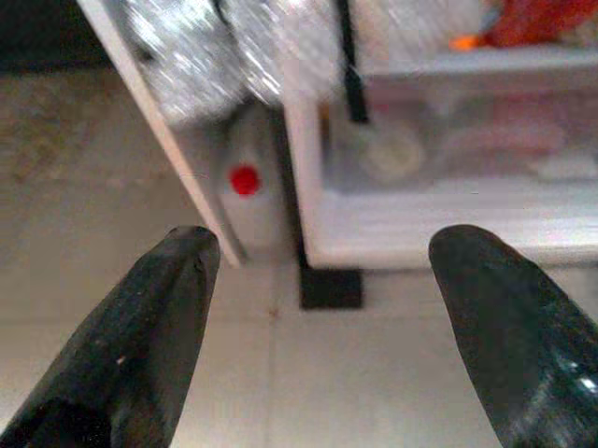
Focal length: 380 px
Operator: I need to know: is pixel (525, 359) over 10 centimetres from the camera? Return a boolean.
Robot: false
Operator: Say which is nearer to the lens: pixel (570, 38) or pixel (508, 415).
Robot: Of pixel (570, 38) and pixel (508, 415), the lower depth value goes to pixel (508, 415).
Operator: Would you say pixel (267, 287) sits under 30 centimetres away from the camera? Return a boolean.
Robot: false
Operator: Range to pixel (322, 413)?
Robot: The estimated depth of pixel (322, 413) from the camera is 60.8 centimetres.
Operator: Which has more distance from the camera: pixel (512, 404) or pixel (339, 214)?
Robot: When pixel (339, 214) and pixel (512, 404) are compared by camera distance, the farther is pixel (339, 214).
